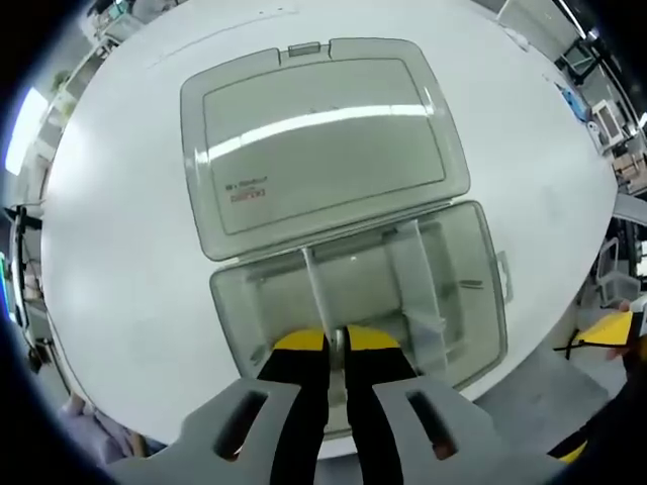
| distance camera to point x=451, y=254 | 15 centimeters |
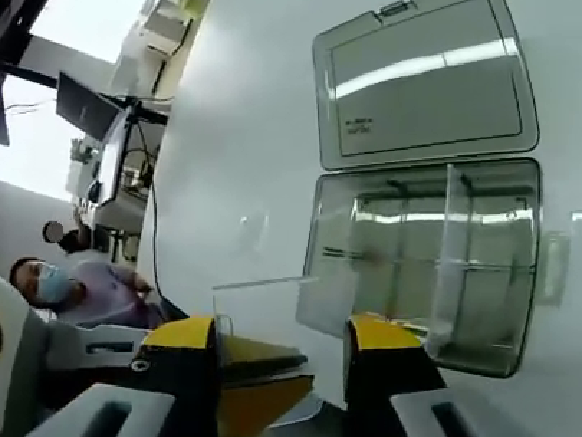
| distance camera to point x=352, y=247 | 25 centimeters |
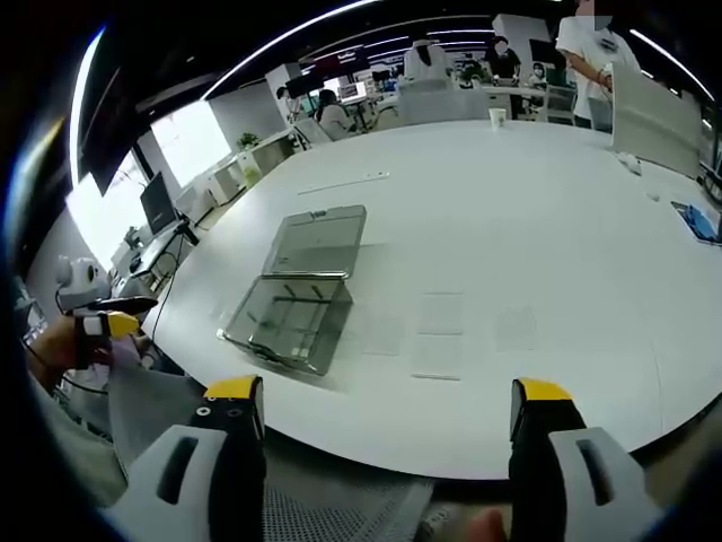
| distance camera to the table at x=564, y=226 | 30 centimeters |
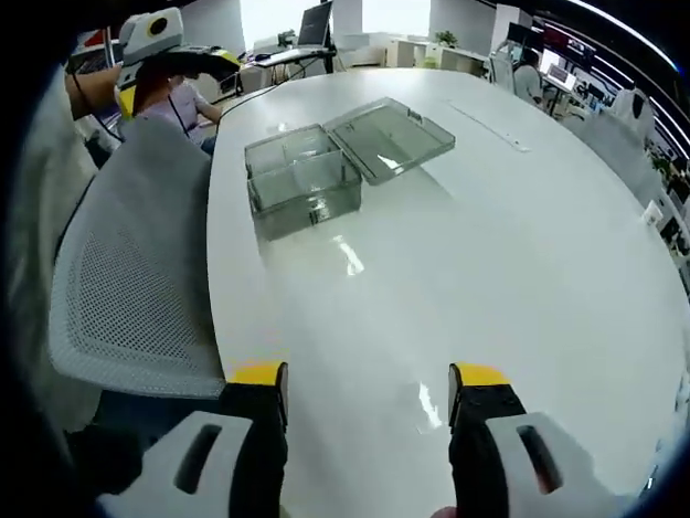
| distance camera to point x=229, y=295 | 21 centimeters |
